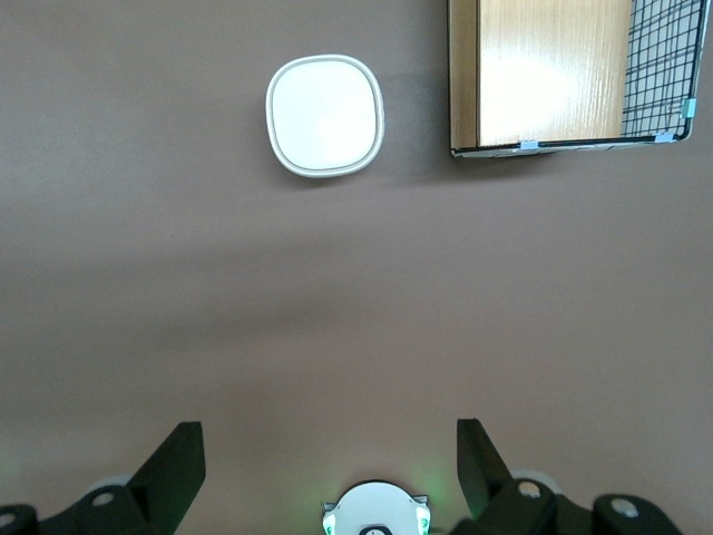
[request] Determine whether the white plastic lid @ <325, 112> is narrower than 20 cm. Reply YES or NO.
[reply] YES
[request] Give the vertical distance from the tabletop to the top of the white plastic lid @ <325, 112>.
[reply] Its top is 14.2 cm up.
